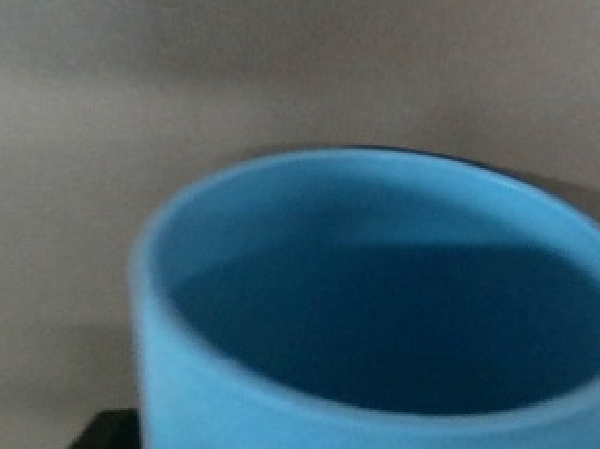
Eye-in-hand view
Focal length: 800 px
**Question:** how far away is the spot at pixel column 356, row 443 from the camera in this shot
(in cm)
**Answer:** Roughly 10.1 centimetres.

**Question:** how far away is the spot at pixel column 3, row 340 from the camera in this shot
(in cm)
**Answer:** Roughly 20.1 centimetres.

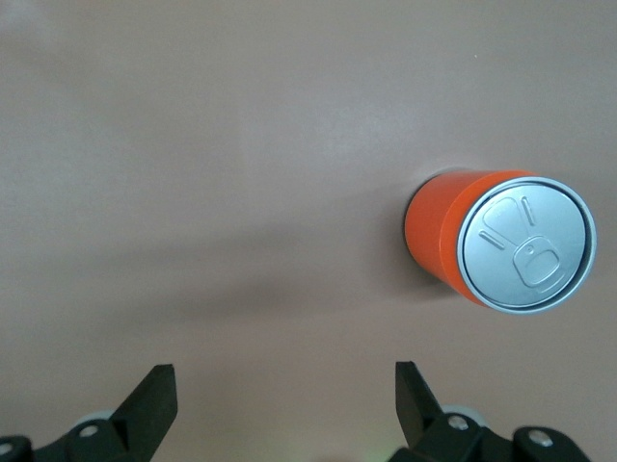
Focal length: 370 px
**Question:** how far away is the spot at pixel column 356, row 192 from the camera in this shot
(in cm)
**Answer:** Roughly 62.6 centimetres.

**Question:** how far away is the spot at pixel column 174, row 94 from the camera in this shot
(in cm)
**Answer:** Roughly 59.7 centimetres.

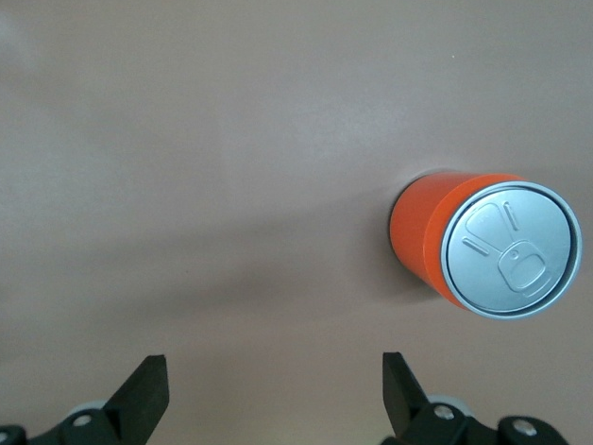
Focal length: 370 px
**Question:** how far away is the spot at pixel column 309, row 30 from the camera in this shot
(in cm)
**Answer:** Roughly 57.4 centimetres.

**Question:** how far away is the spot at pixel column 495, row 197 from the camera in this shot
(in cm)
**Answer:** Roughly 40.9 centimetres.

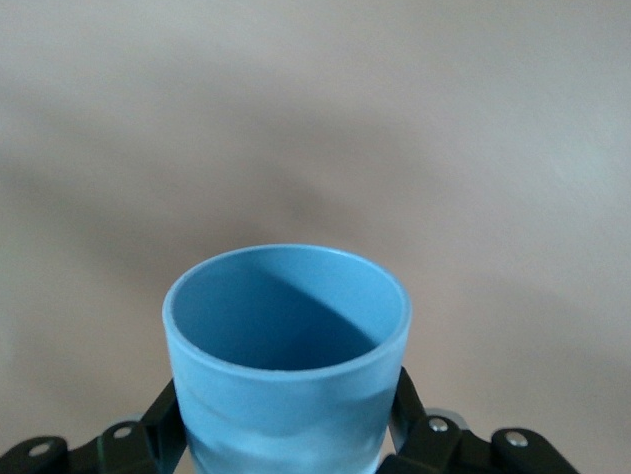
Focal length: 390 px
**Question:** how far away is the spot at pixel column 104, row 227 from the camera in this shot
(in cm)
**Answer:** Roughly 43.3 centimetres.

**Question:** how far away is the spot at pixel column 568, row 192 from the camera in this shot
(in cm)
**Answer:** Roughly 29.6 centimetres.

